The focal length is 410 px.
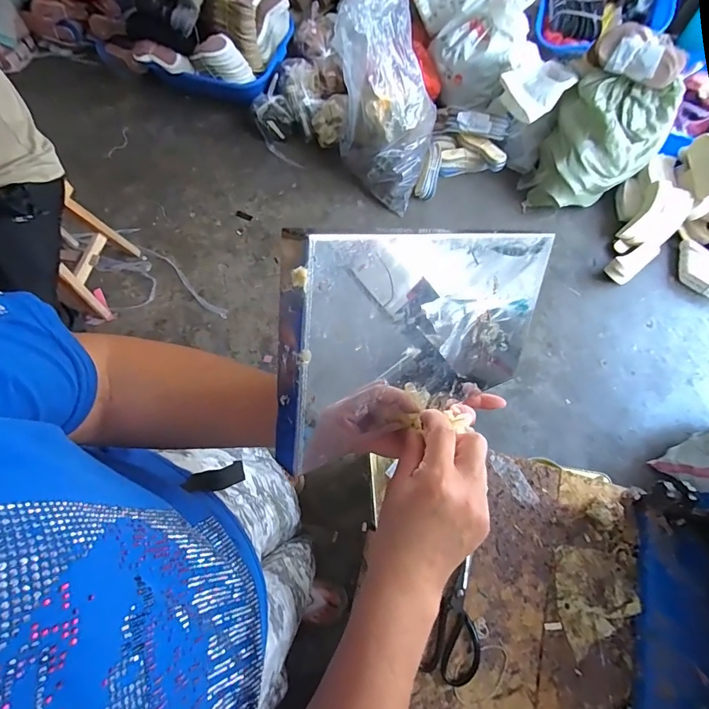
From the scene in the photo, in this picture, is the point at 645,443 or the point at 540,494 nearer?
the point at 540,494

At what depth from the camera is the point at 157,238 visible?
1.647 meters

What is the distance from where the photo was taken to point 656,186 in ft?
5.191

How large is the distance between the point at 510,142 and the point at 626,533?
1634 mm

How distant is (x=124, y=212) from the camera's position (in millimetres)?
1666

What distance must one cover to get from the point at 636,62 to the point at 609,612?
5.481 feet

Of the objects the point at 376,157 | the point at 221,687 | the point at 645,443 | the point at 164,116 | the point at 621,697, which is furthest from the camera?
the point at 164,116

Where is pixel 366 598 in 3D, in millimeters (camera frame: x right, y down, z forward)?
(8, 175, 296)

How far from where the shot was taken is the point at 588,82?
148.8cm

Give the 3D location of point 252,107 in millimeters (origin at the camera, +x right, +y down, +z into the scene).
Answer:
(-439, -1059, 1776)

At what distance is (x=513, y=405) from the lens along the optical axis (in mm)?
1454

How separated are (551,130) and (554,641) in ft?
5.749

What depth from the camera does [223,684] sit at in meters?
0.268

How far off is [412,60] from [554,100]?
21.58 inches

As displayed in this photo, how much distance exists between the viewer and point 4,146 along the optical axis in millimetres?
957

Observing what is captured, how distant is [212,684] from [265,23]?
226.2cm

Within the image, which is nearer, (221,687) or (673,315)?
(221,687)

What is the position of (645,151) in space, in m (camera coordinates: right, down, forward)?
(1.084, -0.755, 1.541)

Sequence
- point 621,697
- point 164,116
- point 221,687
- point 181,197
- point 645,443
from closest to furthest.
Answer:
point 221,687 < point 621,697 < point 645,443 < point 181,197 < point 164,116

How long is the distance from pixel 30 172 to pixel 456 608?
1318mm

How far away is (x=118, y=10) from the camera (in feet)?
6.069

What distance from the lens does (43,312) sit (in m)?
0.291

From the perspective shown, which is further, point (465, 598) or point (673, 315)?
point (673, 315)
